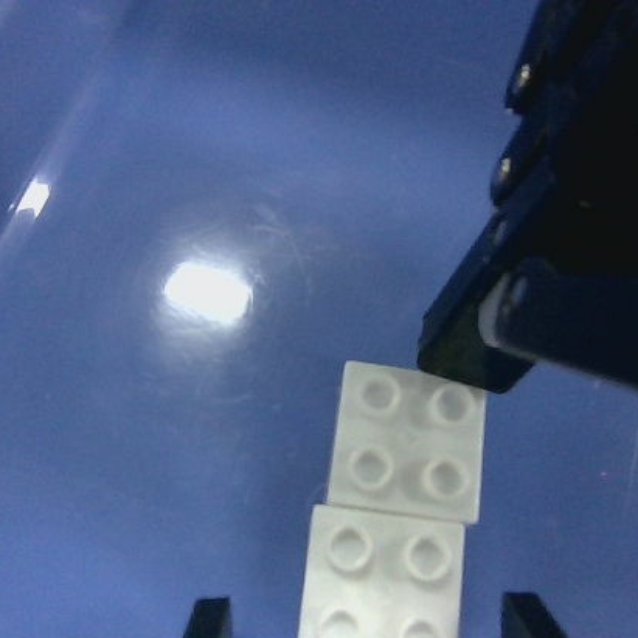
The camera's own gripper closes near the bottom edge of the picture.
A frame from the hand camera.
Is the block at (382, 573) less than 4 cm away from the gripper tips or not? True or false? true
